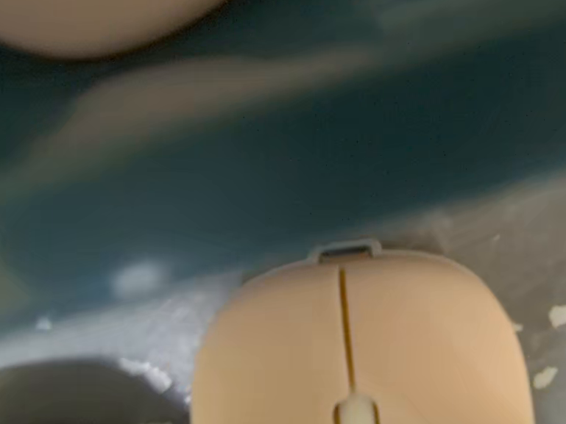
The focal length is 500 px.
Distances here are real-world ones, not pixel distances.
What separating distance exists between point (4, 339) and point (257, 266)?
5.1 centimetres

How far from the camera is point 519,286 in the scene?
0.289 feet

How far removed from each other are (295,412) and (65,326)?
0.052 metres

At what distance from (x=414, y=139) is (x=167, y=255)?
4.8 centimetres

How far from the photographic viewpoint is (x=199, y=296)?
96 mm

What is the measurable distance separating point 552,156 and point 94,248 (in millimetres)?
82

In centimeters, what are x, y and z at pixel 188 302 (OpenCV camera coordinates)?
(-1.7, 1.6, 9.7)

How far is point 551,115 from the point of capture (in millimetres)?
77

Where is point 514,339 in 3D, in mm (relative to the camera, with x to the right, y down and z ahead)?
(35, 18, 70)

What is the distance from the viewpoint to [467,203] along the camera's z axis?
84mm

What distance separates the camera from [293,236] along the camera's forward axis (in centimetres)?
8.8

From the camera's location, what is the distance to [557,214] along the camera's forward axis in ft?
0.271

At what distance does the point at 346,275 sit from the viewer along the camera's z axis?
7.3 cm

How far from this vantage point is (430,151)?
0.267 ft

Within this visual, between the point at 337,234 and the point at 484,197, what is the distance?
0.027 metres

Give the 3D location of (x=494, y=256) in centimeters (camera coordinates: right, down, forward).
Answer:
(3.9, 0.8, 8.7)

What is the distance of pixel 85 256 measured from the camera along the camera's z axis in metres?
0.096
